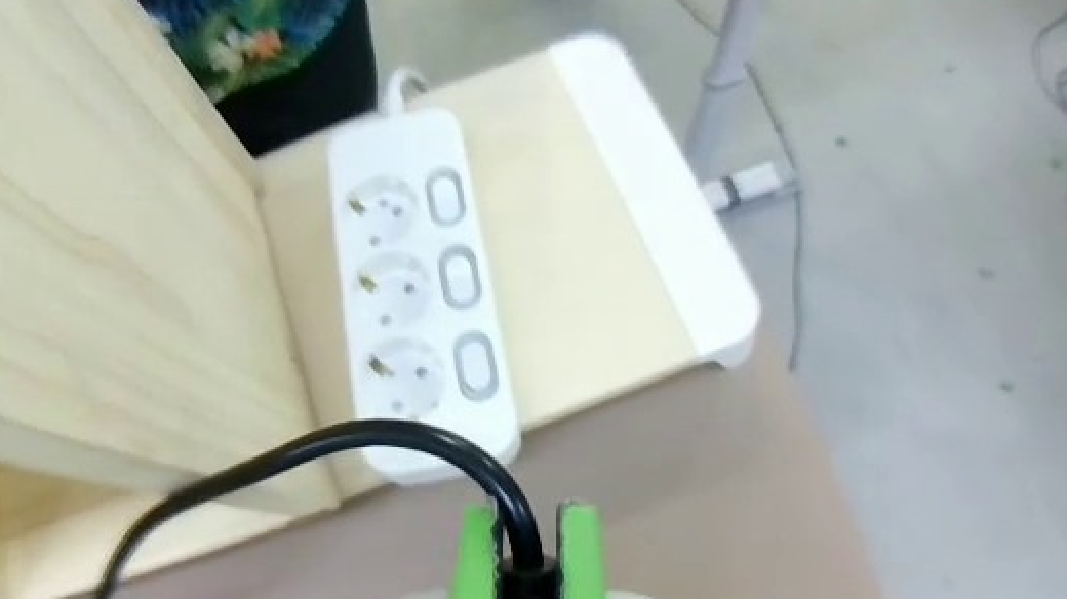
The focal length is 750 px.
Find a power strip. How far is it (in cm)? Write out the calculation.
Location: (421, 292)
Edge pixels: (341, 305), (491, 281)
Span in pixels = √((491 - 341)² + (305 - 281)²) = 152 px
Actual span ≈ 7.2 cm
Depth = focal length · actual span / span in pixels = 750 · 7.2 / 152 = 35.5 cm
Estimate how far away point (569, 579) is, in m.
0.12
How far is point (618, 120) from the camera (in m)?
0.40
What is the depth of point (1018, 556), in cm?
115.8
